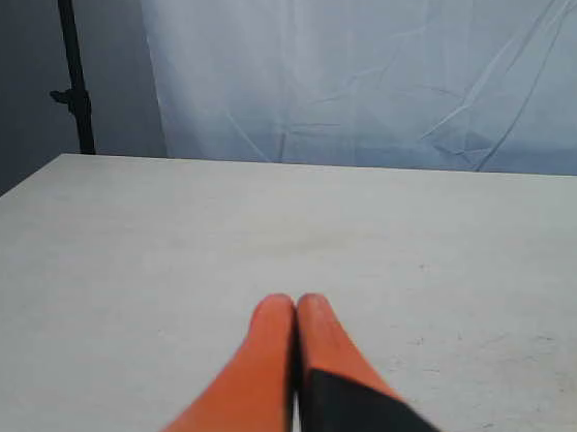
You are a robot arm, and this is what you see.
Determine whether pixel (69, 400) is located at a distance greater than 700mm from the camera. Yes or no?
No.

Determine whether pixel (285, 137) is located at a distance greater than 1000mm from the camera. Yes or no?
No.

Determine whether pixel (260, 386) is located at a distance greater than 40mm from the camera. Yes or no?
Yes.

Determine whether pixel (439, 79) is located at a distance greater than 1000mm from the camera. Yes or no?
No.

Determine whether pixel (432, 219) is located at a distance greater than 230mm from the camera. Yes or no?
Yes.

